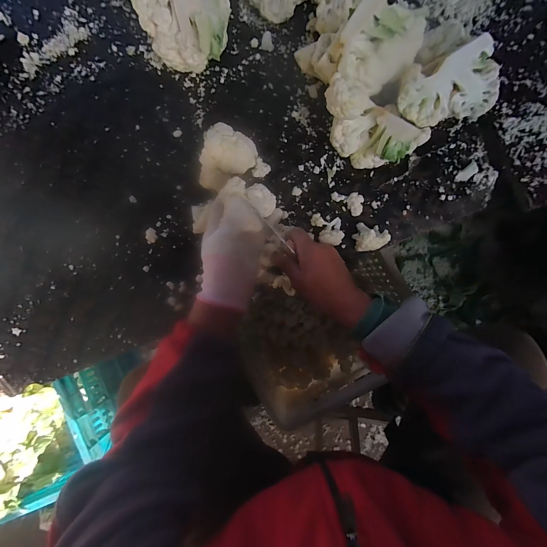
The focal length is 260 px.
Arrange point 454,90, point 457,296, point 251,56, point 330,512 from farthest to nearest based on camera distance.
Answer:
point 457,296
point 251,56
point 454,90
point 330,512

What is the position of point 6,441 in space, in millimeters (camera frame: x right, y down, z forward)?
(-593, 373, 575)

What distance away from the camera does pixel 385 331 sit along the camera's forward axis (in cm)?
28.4

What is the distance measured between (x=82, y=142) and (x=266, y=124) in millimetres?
312

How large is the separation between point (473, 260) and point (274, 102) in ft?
2.336

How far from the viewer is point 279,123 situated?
41.6 centimetres

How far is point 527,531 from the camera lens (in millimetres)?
174

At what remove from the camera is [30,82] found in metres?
0.441

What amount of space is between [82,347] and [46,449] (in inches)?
16.53

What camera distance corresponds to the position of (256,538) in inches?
7.22

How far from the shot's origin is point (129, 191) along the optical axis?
428mm

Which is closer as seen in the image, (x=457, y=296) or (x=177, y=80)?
(x=177, y=80)

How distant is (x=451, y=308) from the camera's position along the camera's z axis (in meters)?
0.761

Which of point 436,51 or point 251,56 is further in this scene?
point 251,56

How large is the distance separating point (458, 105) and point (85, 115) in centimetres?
57.8

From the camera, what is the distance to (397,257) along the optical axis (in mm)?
791

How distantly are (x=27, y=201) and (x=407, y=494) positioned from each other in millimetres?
649

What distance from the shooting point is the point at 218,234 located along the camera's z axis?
301mm

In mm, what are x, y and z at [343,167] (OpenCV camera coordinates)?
(112, -170, 416)

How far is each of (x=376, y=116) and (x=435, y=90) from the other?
88mm

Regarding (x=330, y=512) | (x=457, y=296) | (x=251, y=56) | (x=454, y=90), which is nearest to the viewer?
(x=330, y=512)

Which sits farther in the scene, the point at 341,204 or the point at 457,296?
the point at 457,296

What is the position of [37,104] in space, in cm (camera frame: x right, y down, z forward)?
(-40.3, -29.0, 44.3)
